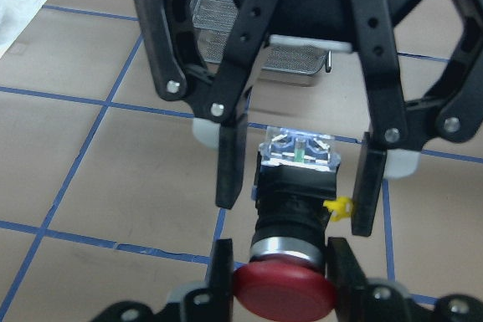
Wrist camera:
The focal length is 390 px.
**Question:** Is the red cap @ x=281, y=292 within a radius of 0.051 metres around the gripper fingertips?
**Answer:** Yes.

